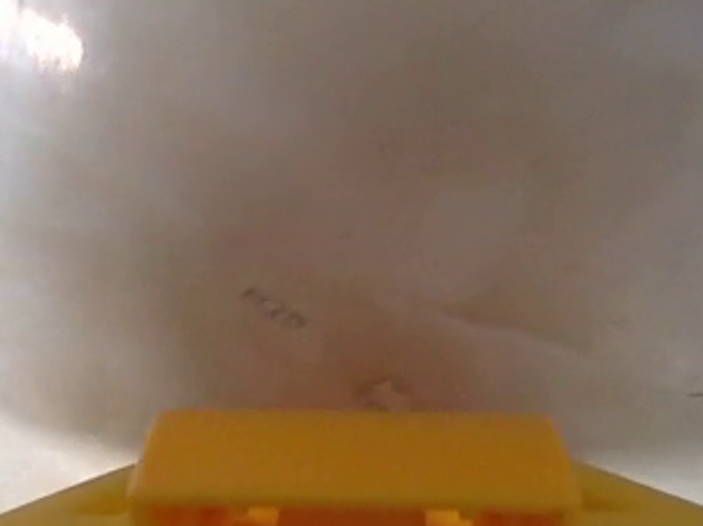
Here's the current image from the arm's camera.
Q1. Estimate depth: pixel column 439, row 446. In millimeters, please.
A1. The depth is 75 millimeters.

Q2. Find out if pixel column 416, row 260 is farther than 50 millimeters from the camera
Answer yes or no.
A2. yes

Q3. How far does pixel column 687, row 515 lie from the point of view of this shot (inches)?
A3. About 3.2 inches.

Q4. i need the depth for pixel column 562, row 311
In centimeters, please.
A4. About 9.1 centimeters from the camera.

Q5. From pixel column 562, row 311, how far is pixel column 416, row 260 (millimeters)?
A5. Roughly 16 millimeters.

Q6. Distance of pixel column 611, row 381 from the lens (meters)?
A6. Looks like 0.096 meters.

